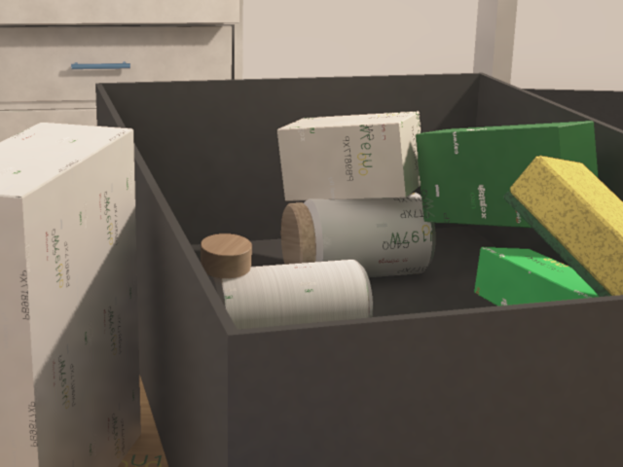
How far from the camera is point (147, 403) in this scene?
769 millimetres

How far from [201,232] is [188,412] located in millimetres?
505

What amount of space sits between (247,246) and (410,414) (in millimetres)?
339

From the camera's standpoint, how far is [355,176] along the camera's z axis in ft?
3.183

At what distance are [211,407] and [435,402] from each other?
0.355 ft

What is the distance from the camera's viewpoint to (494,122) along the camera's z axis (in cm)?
109.3

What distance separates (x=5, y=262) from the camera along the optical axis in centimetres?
53.0

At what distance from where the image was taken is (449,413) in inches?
20.36

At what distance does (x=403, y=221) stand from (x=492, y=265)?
0.531 feet

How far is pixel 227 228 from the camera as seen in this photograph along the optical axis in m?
1.094

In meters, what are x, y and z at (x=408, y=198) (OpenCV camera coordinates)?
(0.090, -0.032, 0.998)

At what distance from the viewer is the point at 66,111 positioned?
2173 millimetres

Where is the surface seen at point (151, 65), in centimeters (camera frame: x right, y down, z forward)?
(-32.6, -34.2, 218.2)

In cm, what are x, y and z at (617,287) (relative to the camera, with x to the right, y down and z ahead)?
(18.7, 3.3, 65.8)

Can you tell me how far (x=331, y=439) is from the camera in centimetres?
50.3

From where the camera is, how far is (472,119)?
3.717ft

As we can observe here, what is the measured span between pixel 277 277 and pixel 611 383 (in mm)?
342

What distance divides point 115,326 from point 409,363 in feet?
0.749
